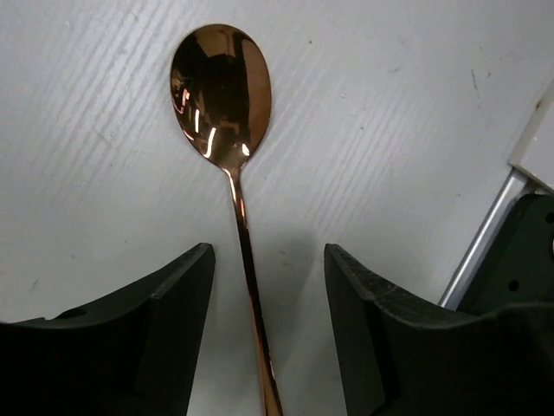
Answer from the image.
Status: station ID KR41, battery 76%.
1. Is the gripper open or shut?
The gripper is open.
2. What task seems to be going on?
A spoon seems about to be picked up from a white surface.
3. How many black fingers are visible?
Two
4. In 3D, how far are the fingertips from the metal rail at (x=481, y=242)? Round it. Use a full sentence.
The Euclidean distance from the gripper fingertips to the metal rail at (x=481, y=242) is 0.11m.
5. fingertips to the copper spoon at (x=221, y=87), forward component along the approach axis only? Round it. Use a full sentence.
Looking down the gripper's axis, the fingertips are behind the copper spoon at (x=221, y=87) by 0.04m.
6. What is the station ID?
The station ID is KR41.
